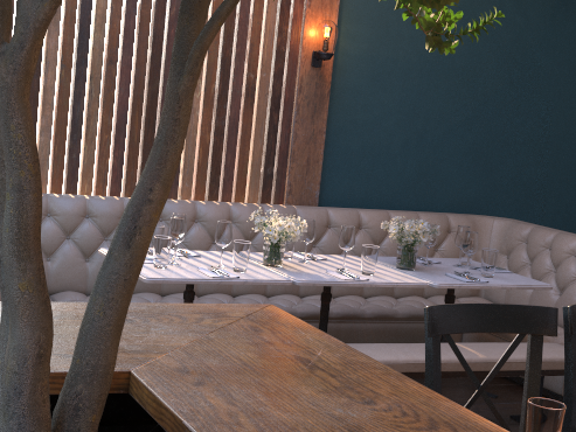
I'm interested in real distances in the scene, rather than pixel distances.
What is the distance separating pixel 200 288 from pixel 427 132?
2119mm

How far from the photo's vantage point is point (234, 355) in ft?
7.77

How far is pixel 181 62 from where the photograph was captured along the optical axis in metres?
1.82

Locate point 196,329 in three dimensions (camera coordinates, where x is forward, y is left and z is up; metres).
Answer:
(2.57, 0.23, -0.28)

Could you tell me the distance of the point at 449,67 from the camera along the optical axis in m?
7.50

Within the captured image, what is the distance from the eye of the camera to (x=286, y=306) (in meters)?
6.42

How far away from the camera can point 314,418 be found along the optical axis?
198 cm

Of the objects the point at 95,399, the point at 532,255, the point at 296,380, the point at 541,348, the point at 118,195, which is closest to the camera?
the point at 95,399

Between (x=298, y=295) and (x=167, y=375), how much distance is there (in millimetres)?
4703

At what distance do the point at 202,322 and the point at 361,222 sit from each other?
4.51 meters

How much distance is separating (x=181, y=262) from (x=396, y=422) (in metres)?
3.47

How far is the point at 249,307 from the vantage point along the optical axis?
9.52 feet

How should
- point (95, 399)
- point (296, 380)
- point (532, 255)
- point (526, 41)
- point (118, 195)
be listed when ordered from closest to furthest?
point (95, 399), point (296, 380), point (118, 195), point (532, 255), point (526, 41)

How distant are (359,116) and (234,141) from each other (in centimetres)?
97

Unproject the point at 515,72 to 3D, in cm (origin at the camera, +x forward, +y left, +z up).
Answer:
(776, -166, 105)

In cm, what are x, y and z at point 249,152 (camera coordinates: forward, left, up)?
(686, 26, 42)

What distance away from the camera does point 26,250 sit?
1.65 m

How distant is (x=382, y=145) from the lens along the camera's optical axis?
736 cm

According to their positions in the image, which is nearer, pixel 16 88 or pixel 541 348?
pixel 16 88

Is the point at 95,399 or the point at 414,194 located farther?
the point at 414,194

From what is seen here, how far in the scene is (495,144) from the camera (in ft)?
25.5

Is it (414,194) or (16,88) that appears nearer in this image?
(16,88)

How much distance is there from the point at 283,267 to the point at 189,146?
1.46 m
